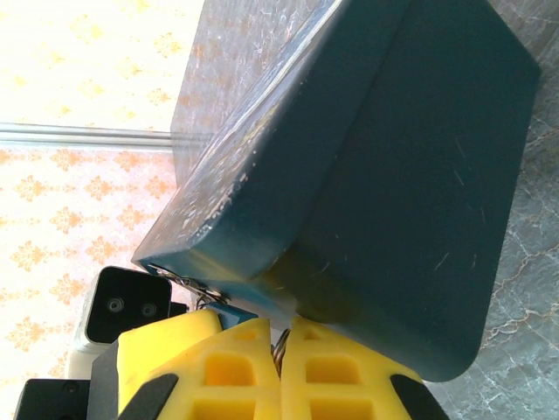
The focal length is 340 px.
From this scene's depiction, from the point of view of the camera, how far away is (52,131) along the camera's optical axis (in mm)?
725

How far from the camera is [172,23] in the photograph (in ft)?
1.818

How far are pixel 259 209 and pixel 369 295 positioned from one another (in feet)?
0.112

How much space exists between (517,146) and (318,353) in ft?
0.337

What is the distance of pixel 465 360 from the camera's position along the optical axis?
94 mm

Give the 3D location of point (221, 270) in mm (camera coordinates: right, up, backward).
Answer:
(-14, -14, -78)

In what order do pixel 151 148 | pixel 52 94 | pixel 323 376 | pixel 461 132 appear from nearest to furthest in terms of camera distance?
pixel 323 376
pixel 461 132
pixel 52 94
pixel 151 148

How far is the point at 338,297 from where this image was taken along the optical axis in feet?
0.259

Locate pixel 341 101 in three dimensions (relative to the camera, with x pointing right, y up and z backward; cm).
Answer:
(1.4, 2.5, -8.1)

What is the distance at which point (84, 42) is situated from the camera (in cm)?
55.8

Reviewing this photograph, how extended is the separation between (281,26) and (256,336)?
294 mm

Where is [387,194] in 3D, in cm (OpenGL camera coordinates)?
(2.6, 0.3, -8.5)

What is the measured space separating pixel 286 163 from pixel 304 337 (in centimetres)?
4.1

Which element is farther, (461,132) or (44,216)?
(44,216)

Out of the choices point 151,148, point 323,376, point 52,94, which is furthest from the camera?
point 151,148

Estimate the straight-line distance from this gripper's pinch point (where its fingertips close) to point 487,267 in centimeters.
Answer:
6.5

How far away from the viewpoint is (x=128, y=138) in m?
0.795

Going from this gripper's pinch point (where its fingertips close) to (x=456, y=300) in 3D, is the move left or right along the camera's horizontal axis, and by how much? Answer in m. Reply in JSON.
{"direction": "right", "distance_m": 0.048}

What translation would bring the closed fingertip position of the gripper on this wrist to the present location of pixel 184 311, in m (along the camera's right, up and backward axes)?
(-0.059, -0.027, -0.110)

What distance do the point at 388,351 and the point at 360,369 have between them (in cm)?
2.8

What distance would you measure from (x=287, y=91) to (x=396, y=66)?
3.4cm

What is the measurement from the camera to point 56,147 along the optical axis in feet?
2.427

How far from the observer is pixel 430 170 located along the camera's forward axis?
94 millimetres

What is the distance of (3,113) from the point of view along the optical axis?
2.184ft

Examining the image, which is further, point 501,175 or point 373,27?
point 501,175

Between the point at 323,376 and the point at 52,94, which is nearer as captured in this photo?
the point at 323,376

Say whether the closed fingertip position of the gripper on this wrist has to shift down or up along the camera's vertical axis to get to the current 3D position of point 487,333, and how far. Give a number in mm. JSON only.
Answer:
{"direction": "down", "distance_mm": 21}
